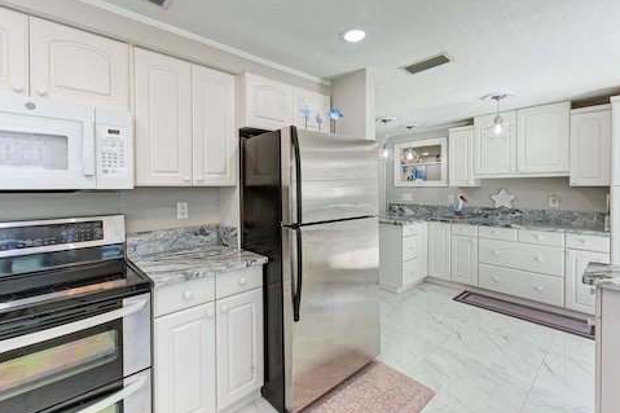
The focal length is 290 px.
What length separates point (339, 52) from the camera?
1994 mm

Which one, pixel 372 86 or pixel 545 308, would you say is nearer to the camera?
pixel 372 86

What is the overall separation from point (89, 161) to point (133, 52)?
0.69m

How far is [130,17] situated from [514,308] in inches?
171

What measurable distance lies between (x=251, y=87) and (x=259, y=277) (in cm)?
131

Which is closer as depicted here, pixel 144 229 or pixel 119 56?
pixel 119 56

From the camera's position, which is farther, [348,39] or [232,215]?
[232,215]

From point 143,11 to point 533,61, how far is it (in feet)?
8.94

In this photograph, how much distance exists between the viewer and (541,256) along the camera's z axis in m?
3.31

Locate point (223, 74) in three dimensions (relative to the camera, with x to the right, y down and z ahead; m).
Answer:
(-0.61, -0.92, 1.95)

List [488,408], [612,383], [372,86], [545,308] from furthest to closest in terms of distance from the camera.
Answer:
[545,308] > [372,86] > [488,408] > [612,383]

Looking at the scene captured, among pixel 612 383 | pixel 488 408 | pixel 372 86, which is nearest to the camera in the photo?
pixel 612 383

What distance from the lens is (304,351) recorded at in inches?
72.1

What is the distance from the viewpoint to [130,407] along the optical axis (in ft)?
4.58

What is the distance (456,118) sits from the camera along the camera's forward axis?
3.99 m

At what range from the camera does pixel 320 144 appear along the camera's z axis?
5.90 feet

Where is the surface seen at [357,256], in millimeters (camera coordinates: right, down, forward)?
(332, 346, 2098)

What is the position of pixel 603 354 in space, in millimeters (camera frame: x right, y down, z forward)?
(1420, 706, 1512)

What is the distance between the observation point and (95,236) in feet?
5.45

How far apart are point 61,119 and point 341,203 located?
1562mm

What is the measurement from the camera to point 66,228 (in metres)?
1.57

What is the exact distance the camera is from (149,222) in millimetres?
1994

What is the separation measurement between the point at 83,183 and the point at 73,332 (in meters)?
0.66
